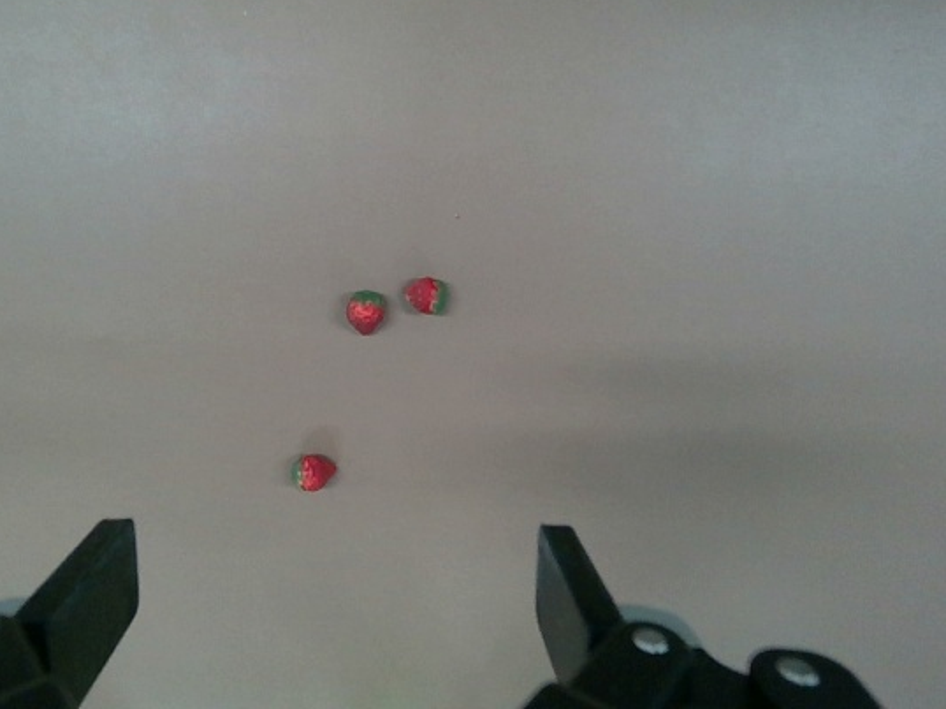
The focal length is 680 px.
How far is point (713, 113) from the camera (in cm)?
56.0
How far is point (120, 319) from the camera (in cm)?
60.4
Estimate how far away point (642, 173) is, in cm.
56.9
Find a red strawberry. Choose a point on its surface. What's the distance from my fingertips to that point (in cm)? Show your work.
Where the fingertips would meet: pixel (343, 537), depth ≈ 16.4 cm
Red strawberry: pixel (366, 312), depth ≈ 57.1 cm
Forward = object depth − fingertip depth = 57.1 − 16.4 = 40.7 cm
Right of the fingertips ≈ -0.7 cm
Down from the fingertips ≈ -4.1 cm
Straight-line distance = √(forward² + right² + down²) = √(40.7² + (-0.7)² + (-4.1)²) = 40.9 cm
